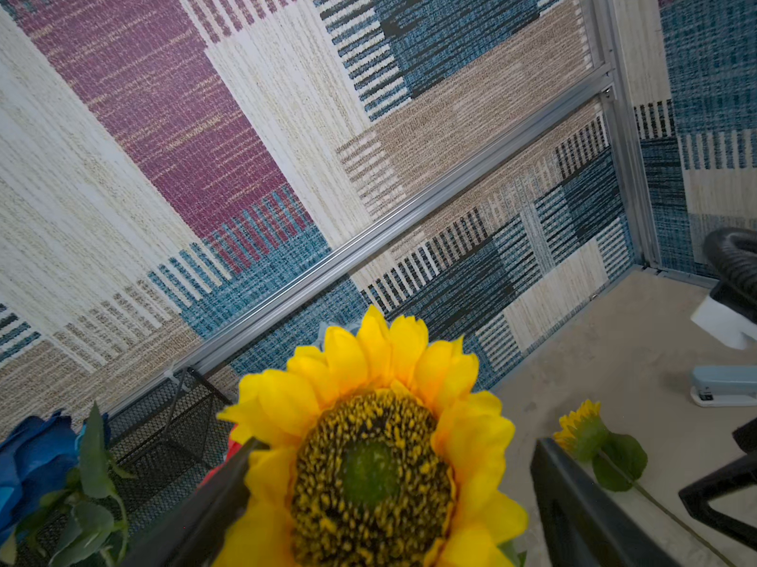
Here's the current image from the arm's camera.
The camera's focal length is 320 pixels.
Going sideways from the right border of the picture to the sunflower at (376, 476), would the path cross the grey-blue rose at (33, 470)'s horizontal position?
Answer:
no
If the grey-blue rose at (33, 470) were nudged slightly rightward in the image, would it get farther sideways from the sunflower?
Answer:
no
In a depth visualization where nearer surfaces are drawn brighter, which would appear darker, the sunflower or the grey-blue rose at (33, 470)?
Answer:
the grey-blue rose
